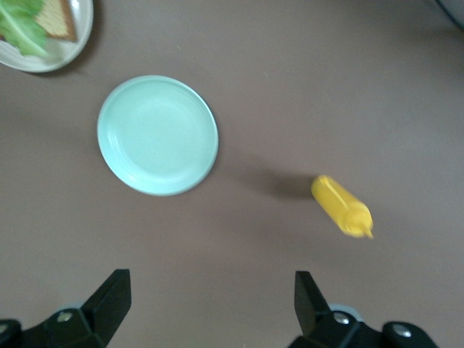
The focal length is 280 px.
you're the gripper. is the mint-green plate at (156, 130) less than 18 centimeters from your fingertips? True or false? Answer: False
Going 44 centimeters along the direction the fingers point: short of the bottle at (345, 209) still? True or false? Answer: False
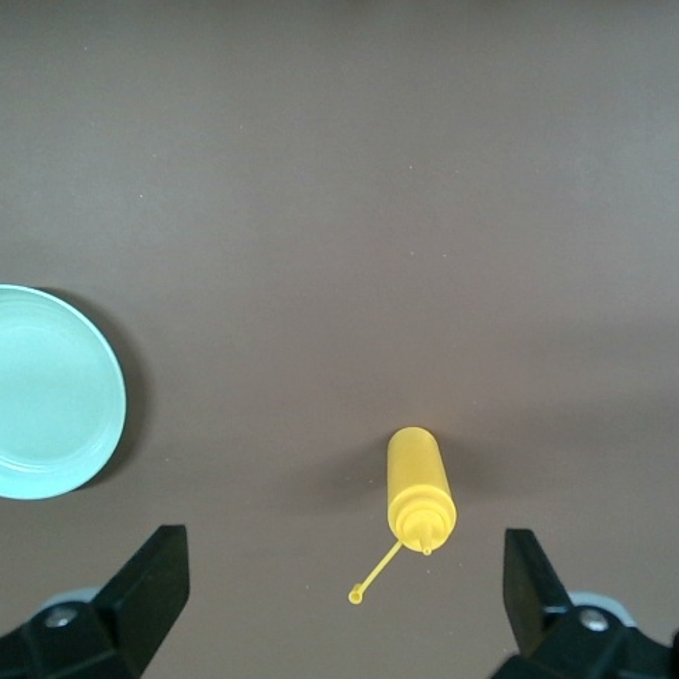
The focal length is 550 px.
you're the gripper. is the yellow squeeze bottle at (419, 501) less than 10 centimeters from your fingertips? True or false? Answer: False
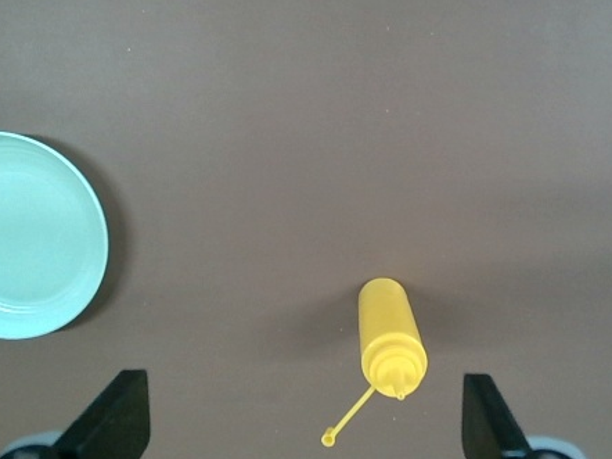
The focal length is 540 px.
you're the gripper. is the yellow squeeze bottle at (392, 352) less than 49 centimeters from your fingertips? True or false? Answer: True
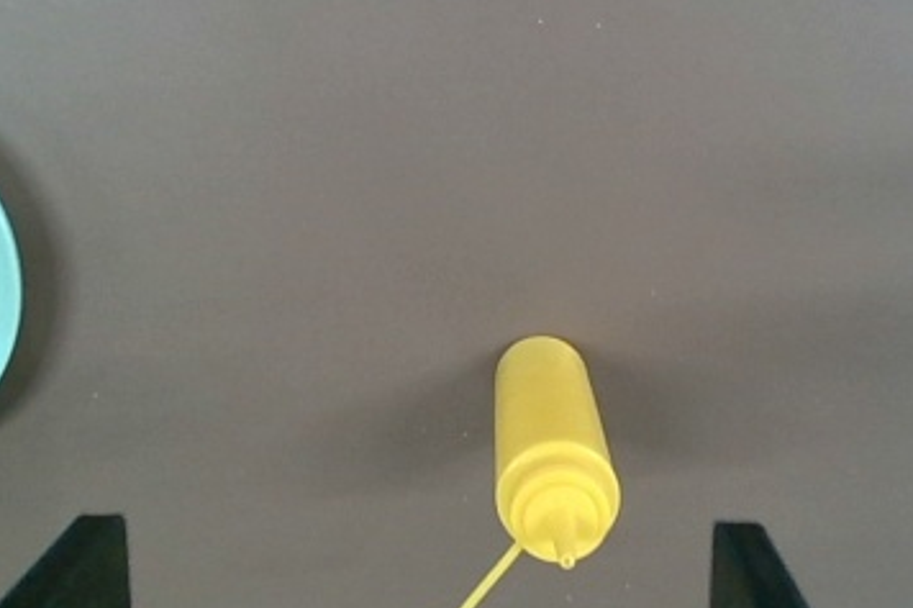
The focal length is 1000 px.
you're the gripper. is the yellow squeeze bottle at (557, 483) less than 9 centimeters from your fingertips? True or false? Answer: False
